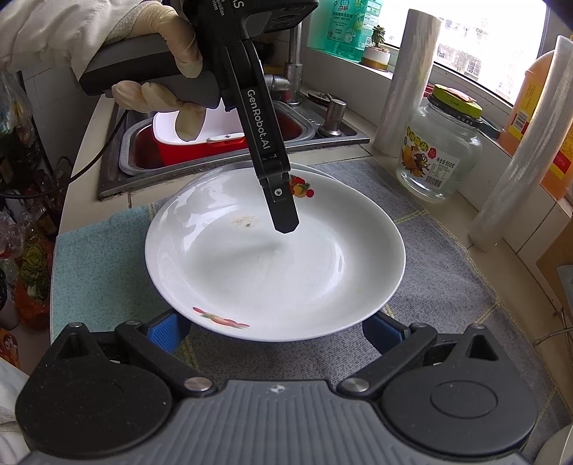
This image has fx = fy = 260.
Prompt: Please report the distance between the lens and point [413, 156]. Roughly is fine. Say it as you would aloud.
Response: thirty-one centimetres

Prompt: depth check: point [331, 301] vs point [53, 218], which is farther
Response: point [53, 218]

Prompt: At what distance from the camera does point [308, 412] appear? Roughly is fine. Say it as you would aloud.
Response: five centimetres

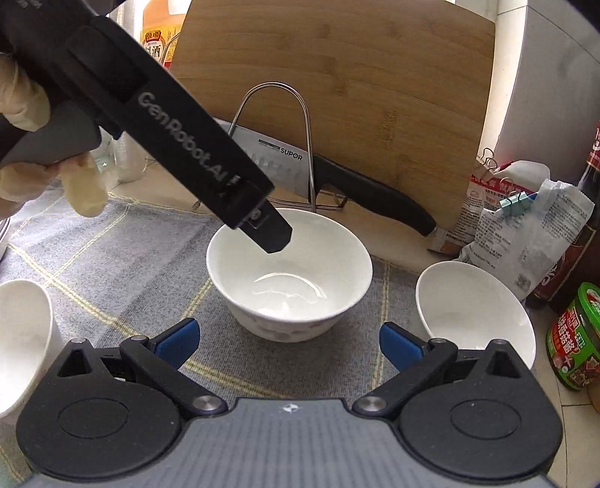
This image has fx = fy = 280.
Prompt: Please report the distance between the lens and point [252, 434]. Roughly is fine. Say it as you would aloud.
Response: four centimetres

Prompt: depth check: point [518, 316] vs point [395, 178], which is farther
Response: point [395, 178]

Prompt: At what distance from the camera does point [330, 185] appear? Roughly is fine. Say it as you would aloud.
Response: twenty-five centimetres

